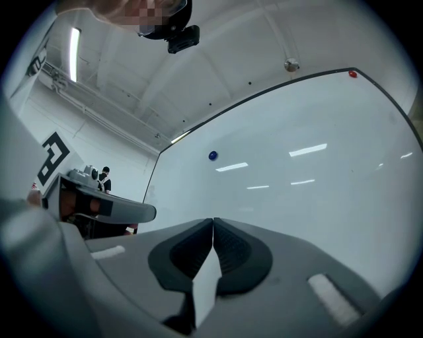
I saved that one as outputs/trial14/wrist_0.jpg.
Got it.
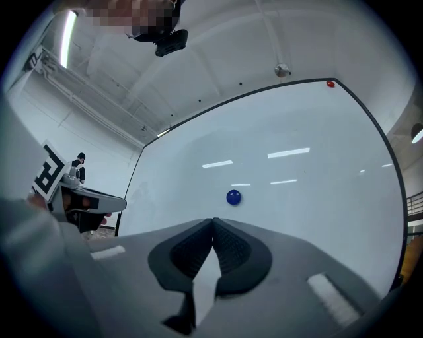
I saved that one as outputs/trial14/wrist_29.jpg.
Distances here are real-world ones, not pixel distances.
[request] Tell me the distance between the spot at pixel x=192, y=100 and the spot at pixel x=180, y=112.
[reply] 51.8 centimeters
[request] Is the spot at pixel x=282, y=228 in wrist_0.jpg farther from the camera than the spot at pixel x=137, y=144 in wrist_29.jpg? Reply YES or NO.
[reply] NO
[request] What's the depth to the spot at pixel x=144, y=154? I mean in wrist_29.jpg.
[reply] 63.6 centimeters
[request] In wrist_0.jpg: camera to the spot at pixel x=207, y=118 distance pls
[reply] 235.2 centimeters
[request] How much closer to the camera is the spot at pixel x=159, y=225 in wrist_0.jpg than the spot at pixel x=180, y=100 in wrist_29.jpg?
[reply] 181.0 centimeters
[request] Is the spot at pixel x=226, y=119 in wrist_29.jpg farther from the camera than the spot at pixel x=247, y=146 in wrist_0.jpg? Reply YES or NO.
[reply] YES
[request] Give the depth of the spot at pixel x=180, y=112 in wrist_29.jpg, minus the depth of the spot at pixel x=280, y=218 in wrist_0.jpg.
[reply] 234.4 centimeters
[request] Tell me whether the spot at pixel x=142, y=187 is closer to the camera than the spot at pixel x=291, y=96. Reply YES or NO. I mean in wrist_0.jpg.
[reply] NO
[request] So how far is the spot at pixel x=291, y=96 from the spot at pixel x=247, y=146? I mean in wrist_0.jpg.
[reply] 19.8 centimeters
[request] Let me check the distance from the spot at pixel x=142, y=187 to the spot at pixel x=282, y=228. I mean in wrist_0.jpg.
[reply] 334.5 centimeters
